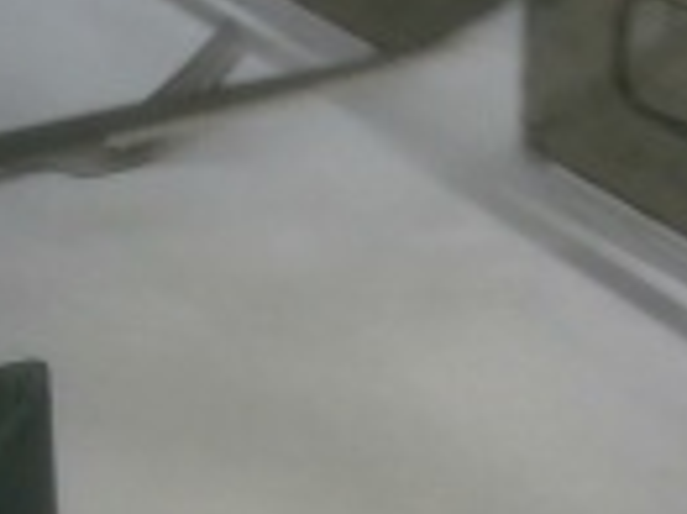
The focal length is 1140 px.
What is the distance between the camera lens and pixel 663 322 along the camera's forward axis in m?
0.26

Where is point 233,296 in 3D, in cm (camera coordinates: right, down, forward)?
(-2.7, 1.0, 28.1)

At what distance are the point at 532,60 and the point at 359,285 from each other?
0.07 m

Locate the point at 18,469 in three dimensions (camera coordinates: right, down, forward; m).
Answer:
(-0.025, 0.016, 0.084)

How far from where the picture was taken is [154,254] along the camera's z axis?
0.29 meters

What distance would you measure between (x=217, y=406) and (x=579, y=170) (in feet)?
0.37

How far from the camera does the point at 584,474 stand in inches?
9.23

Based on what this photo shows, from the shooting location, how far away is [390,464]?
0.24 meters

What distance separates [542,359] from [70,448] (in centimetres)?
10.8

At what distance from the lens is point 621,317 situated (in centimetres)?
26.6

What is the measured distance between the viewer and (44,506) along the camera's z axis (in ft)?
0.30

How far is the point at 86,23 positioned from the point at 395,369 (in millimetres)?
183

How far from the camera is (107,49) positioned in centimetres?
36.6

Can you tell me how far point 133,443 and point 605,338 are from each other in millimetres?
109

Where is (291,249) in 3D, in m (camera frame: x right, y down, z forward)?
(-0.014, -0.002, 0.292)

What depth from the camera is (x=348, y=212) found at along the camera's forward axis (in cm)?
30.0

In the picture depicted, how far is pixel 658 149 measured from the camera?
0.27 meters

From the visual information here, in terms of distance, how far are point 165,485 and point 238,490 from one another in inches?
0.64
